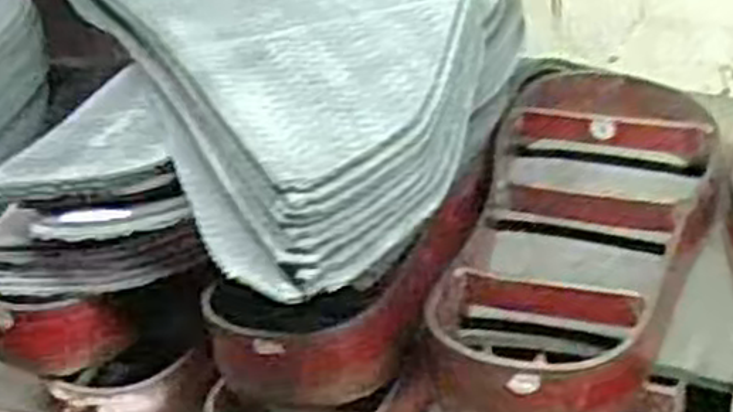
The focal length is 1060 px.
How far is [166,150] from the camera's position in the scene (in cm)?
43.6

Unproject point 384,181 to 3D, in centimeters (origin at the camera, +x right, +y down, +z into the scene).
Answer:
(0.7, -0.9, 38.1)

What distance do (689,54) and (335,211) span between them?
1.301 metres

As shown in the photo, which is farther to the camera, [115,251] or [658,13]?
[658,13]

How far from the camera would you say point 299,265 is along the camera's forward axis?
0.361 metres

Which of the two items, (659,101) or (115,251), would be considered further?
(659,101)

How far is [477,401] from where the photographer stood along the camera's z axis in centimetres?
42.1

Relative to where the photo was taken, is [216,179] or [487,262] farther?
[487,262]

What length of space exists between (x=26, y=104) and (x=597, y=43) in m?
1.086

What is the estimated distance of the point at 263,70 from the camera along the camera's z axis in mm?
417

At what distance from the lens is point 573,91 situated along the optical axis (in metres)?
0.614

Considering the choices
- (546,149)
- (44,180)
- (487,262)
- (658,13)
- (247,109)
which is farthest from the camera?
(658,13)

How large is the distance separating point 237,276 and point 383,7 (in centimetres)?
15.6

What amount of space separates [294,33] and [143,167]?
0.084 metres

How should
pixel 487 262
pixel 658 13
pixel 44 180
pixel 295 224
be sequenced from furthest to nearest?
pixel 658 13, pixel 487 262, pixel 44 180, pixel 295 224

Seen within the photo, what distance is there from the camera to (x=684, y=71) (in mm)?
1566

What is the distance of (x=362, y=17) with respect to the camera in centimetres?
45.0

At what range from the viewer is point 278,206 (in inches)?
14.10

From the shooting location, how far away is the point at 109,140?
0.454 metres

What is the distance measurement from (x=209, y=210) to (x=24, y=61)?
323 millimetres

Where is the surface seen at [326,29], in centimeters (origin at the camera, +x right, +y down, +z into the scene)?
(-1.7, -7.4, 44.3)

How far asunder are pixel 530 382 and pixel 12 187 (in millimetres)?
224

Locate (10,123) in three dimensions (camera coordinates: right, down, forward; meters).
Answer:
(-0.219, -0.051, 0.644)
